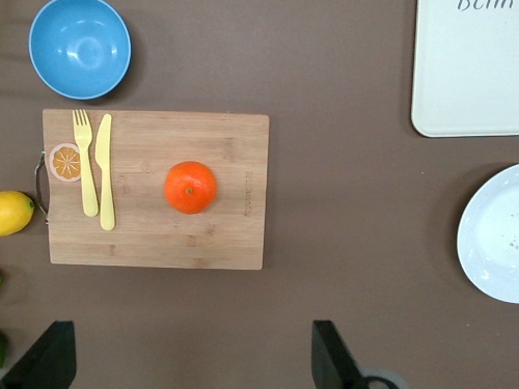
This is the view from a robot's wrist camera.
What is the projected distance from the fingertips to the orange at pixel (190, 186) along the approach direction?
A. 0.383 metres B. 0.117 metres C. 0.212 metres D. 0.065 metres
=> A
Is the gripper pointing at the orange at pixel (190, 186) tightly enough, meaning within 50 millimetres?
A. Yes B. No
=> A
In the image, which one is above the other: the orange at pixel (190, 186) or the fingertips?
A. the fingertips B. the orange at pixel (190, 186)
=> B
